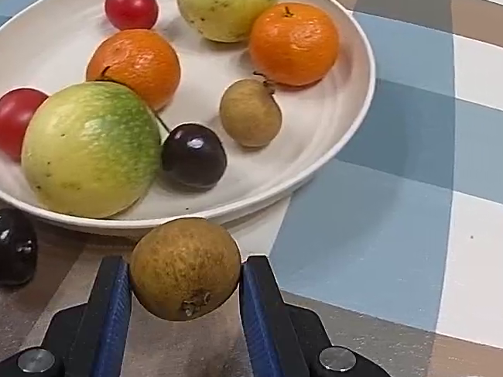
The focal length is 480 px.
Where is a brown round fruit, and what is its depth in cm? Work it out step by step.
Position in the image: (184, 268)
Edges: (174, 220), (197, 317)
Size in pixels = √((197 − 174)² + (317 − 220)²) = 100 px
Actual size ≈ 2.5 cm
Distance from the camera = focal length × actual size ÷ size in pixels = 480 × 2.5 ÷ 100 = 12.0 cm
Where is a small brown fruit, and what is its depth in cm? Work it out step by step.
Position in the image: (248, 107)
Edges: (239, 80), (261, 147)
Size in pixels = √((261 − 239)² + (147 − 80)²) = 71 px
Actual size ≈ 2.8 cm
Distance from the camera = focal length × actual size ÷ size in pixels = 480 × 2.8 ÷ 71 = 18.9 cm
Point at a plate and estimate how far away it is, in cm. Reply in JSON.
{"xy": [46, 44], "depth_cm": 26.4}
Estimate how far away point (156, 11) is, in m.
0.256
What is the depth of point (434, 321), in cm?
13.9
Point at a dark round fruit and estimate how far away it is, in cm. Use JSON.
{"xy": [4, 240], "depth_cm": 15.3}
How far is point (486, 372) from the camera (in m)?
0.122
